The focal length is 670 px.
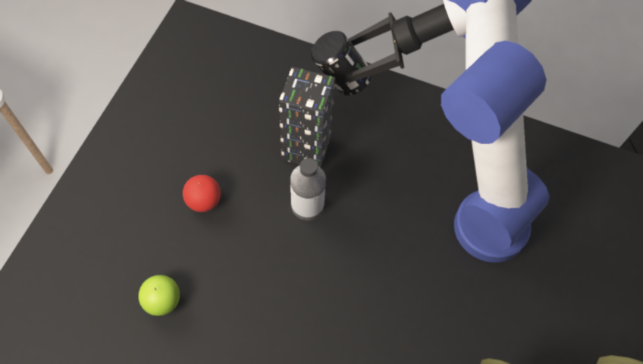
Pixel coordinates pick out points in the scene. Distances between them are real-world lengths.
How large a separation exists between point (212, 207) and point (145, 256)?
151mm

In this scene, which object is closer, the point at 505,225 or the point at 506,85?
the point at 506,85

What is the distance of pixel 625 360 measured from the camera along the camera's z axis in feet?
2.557

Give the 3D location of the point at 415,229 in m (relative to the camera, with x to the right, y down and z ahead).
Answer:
(0.178, 0.090, 1.276)

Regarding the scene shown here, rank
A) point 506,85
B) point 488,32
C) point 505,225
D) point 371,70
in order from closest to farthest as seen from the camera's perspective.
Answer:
1. point 506,85
2. point 488,32
3. point 505,225
4. point 371,70

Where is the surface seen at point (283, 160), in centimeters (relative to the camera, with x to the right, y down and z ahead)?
(-7.6, -4.3, 133.4)

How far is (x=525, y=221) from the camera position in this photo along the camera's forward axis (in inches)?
45.12

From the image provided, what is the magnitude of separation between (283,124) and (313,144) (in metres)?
0.071

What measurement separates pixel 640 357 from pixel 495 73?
60.5cm

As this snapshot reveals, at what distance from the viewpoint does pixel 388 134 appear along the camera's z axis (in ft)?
4.488

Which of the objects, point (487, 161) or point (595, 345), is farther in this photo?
point (595, 345)

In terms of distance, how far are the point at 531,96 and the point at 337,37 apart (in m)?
0.385

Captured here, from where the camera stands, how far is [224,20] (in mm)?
1486

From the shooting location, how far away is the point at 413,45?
1177mm

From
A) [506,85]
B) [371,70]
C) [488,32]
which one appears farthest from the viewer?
[371,70]

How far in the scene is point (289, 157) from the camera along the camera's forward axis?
4.320ft

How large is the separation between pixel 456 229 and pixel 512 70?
1.288ft

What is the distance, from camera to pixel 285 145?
4.191ft

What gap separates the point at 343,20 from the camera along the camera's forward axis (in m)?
2.658

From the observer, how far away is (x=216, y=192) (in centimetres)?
124.5

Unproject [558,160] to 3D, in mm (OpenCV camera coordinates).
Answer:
(477, -44, 1352)

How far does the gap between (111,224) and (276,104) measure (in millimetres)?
407

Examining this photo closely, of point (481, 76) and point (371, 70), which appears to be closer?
point (481, 76)
